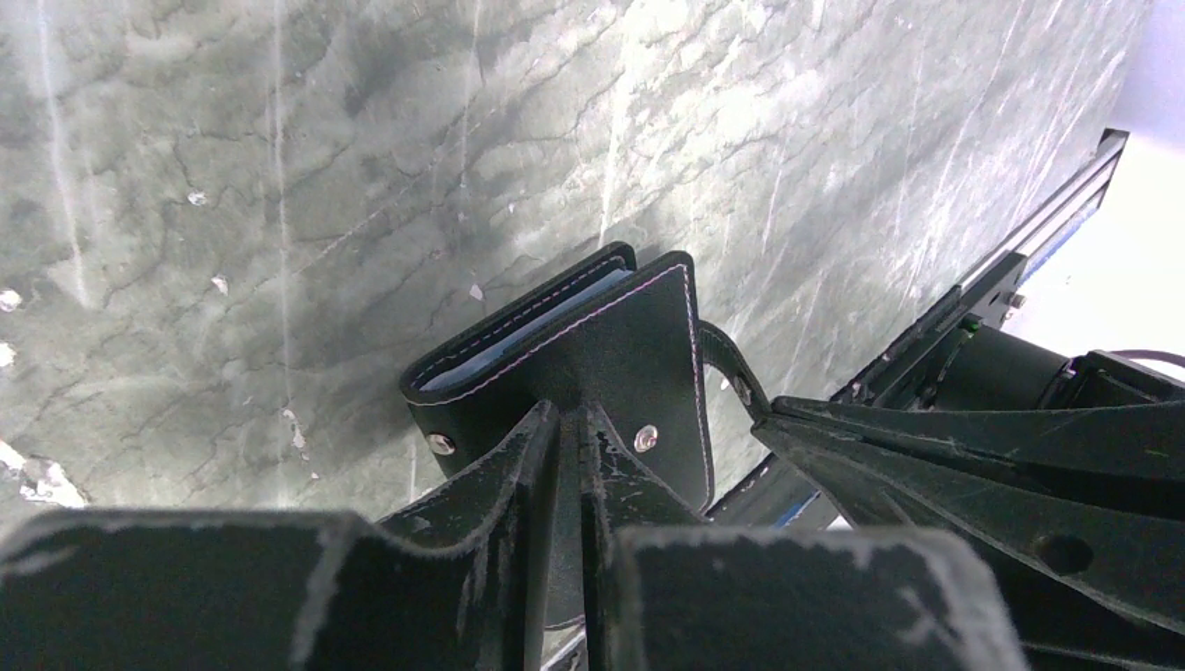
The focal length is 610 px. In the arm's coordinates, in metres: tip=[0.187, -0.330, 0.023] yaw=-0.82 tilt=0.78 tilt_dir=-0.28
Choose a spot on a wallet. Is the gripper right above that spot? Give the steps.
Wallet: at (602, 338)
Where the gripper would land: (521, 376)
Error right in the picture ≈ 0.014 m
Error up in the picture ≈ 0.014 m
Picture right, in the arm's axes = (cos(yaw), sin(yaw)) = (cos(-0.82), sin(-0.82)) = (0.682, -0.731)
Picture up, in the arm's axes = (-sin(yaw), cos(yaw)) = (0.731, 0.682)
Move = error right × picture right + error up × picture up = 0.014 × (0.682, -0.731) + 0.014 × (0.731, 0.682) = (0.020, -0.001) m
Goal = tip + move = (0.187, -0.330) + (0.020, -0.001) = (0.207, -0.331) m
Length of the move = √(0.020² + (-0.001)²) = 0.02002 m
Lined up (within 0.02 m)? 0.02002 ≥ 0.02, so no
